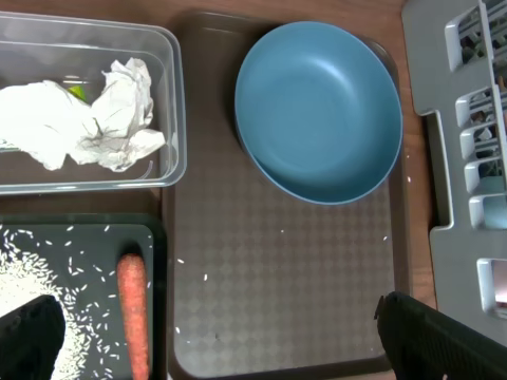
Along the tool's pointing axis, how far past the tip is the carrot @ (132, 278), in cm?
~18.1 cm

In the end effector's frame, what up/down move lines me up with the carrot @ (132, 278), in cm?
Down 14.3 cm

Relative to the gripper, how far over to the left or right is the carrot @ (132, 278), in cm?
Left 7.9 cm

